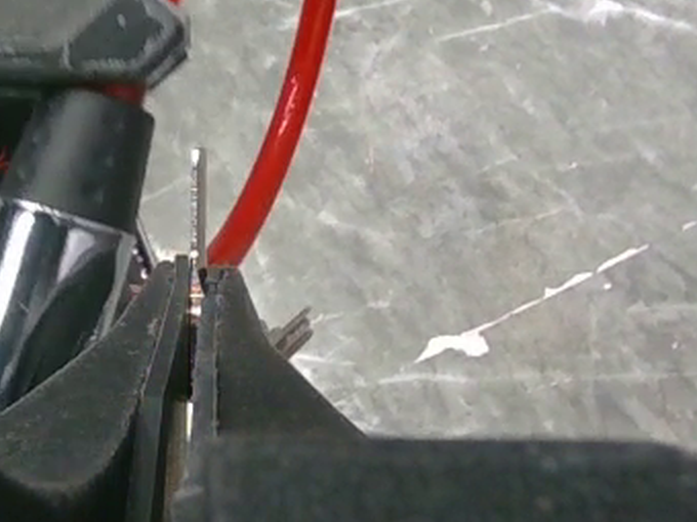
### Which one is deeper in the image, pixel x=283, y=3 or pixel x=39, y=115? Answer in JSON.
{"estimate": "pixel x=283, y=3"}

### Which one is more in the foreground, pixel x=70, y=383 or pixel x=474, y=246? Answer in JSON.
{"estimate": "pixel x=70, y=383"}

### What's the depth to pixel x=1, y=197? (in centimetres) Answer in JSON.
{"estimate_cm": 13.8}

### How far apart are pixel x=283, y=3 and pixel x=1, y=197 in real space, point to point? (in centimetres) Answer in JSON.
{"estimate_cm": 37.9}

